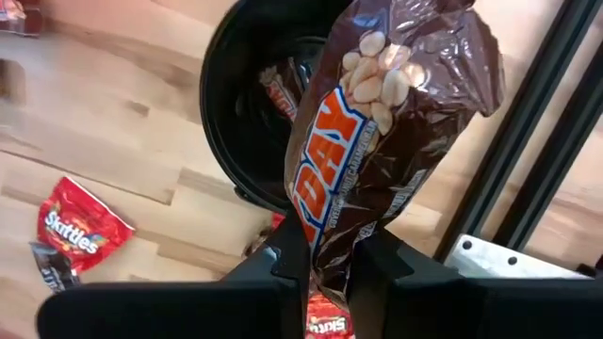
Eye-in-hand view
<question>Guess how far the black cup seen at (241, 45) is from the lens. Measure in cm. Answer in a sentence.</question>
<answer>The camera sees the black cup seen at (241, 45) at a depth of 19.4 cm.</answer>
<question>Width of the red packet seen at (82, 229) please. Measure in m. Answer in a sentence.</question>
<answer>The width of the red packet seen at (82, 229) is 0.080 m.</answer>
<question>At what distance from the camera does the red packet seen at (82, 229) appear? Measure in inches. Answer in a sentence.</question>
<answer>The depth of the red packet seen at (82, 229) is 11.5 in.</answer>
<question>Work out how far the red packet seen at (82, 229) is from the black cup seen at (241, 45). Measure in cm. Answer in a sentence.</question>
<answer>The distance separating the red packet seen at (82, 229) and the black cup seen at (241, 45) is roughly 24.1 cm.</answer>
